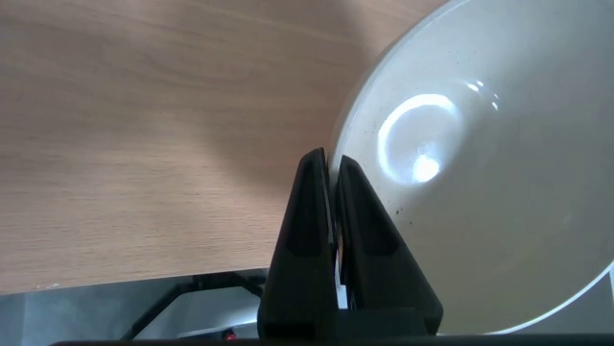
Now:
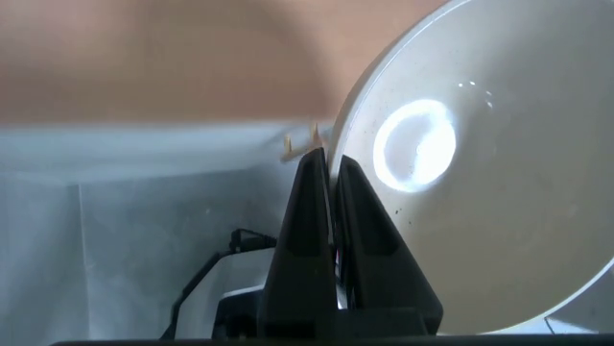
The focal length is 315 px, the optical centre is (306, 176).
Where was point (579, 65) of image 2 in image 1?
out of view
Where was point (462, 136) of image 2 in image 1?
moved
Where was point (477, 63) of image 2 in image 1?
moved
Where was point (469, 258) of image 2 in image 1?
out of view
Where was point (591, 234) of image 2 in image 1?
out of view
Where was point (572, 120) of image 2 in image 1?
out of view
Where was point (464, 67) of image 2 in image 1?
moved
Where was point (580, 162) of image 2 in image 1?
out of view
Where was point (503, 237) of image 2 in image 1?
out of view
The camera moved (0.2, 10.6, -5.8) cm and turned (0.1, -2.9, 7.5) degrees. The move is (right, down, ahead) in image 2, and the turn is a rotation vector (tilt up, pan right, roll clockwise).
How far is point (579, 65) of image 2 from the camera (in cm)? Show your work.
In image 1: out of view, so can't triangulate
Depth ≈ 14.1 cm
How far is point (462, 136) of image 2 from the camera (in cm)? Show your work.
In image 1: it moved, so can't triangulate
Depth ≈ 17.1 cm
